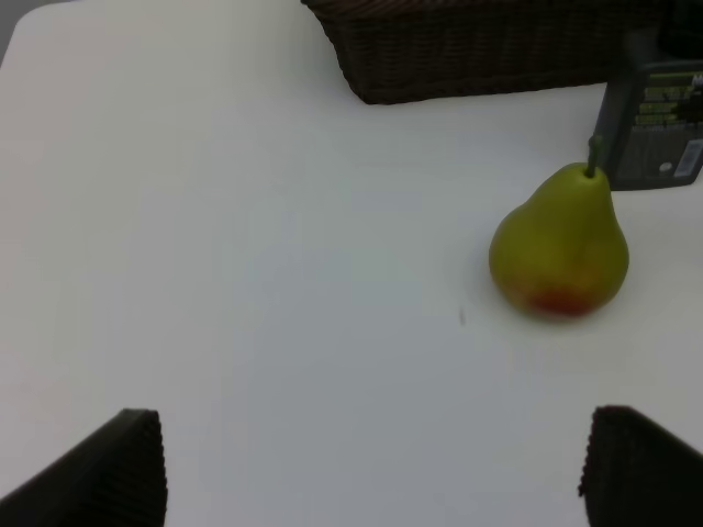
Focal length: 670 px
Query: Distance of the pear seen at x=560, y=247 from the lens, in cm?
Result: about 32.7 centimetres
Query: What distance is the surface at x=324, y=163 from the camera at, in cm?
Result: about 45.0 centimetres
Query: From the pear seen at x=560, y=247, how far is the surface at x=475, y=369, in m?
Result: about 0.078 metres
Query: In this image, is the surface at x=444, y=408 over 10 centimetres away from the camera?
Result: yes
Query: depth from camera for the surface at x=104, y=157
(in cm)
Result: about 45.9 centimetres
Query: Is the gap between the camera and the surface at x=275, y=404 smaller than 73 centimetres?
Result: yes
